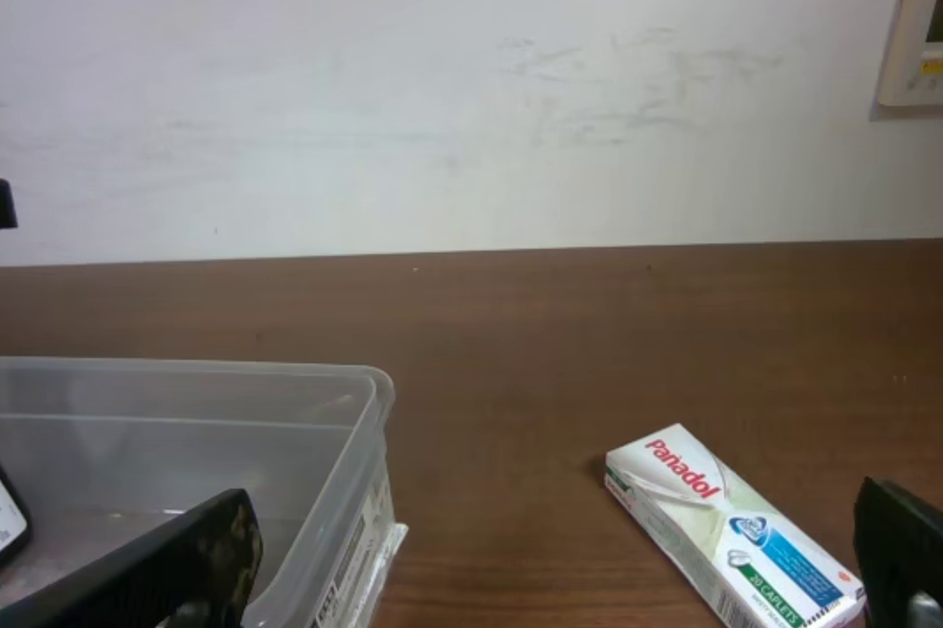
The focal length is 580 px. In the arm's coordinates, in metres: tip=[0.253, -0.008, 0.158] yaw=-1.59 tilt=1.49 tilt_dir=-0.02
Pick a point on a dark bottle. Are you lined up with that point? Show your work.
Dark bottle: pixel (2, 523)
Where the gripper would land if it went straight down: below the image
Offset right in the image ≈ -0.272 m
Offset up in the image ≈ 0.129 m
Image right, in the arm's axes = (cos(yaw), sin(yaw)) = (cos(-1.59), sin(-1.59)) = (-0.019, -1.000)
Image up, in the arm's axes = (-sin(yaw), cos(yaw)) = (1.000, -0.019)
Move = offset right · image right + offset up · image up = -0.272 · (-0.019, -1.000) + 0.129 · (1.000, -0.019) = (0.134, 0.270) m
Goal = tip + move = (0.253, -0.008) + (0.134, 0.270) = (0.387, 0.262) m
Distance to move = √(0.134² + 0.270²) = 0.301 m
Lined up (within 0.02 m)? 0.301 ≥ 0.02, so no
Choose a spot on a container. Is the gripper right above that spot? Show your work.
Container: pixel (120, 436)
Where the gripper would land if it went straight down: below the image
Offset right in the image ≈ -0.216 m
Offset up in the image ≈ 0.155 m
Image right, in the arm's axes = (cos(yaw), sin(yaw)) = (cos(-1.59), sin(-1.59)) = (-0.019, -1.000)
Image up, in the arm's axes = (-sin(yaw), cos(yaw)) = (1.000, -0.019)
Move = offset right · image right + offset up · image up = -0.216 · (-0.019, -1.000) + 0.155 · (1.000, -0.019) = (0.159, 0.213) m
Goal = tip + move = (0.253, -0.008) + (0.159, 0.213) = (0.412, 0.205) m
Distance to move = √(0.159² + 0.213²) = 0.266 m
Lined up (within 0.02 m)? 0.266 ≥ 0.02, so no
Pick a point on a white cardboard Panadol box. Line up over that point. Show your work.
White cardboard Panadol box: pixel (769, 579)
Where the gripper would land if it went straight down: below the image
Offset right in the image ≈ 0.092 m
Offset up in the image ≈ 0.087 m
Image right, in the arm's axes = (cos(yaw), sin(yaw)) = (cos(-1.59), sin(-1.59)) = (-0.019, -1.000)
Image up, in the arm's axes = (-sin(yaw), cos(yaw)) = (1.000, -0.019)
Move = offset right · image right + offset up · image up = 0.092 · (-0.019, -1.000) + 0.087 · (1.000, -0.019) = (0.085, -0.094) m
Goal = tip + move = (0.253, -0.008) + (0.085, -0.094) = (0.338, -0.102) m
Distance to move = √(0.085² + (-0.094)²) = 0.127 m
Lined up before moving (within 0.02 m)? 0.127 ≥ 0.02, so no
